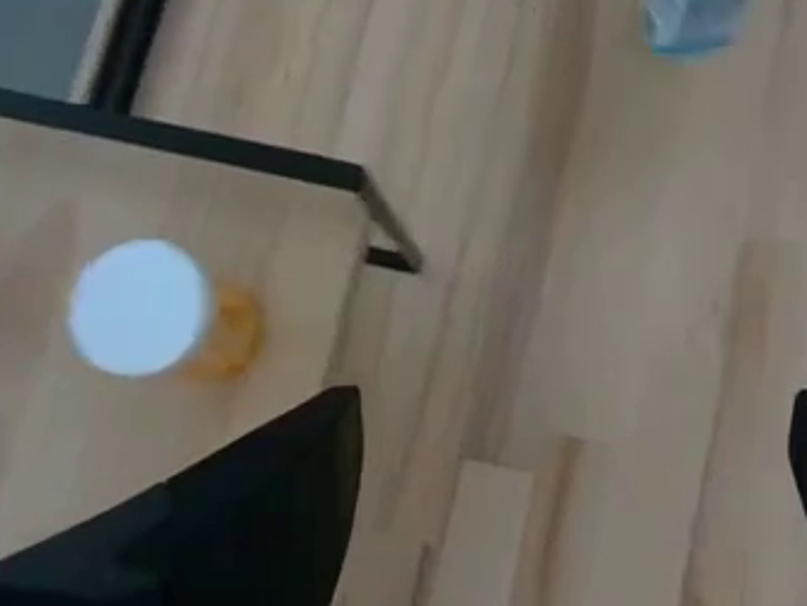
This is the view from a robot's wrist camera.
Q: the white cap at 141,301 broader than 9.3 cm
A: no
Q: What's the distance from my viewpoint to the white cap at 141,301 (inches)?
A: approx. 9.8 in
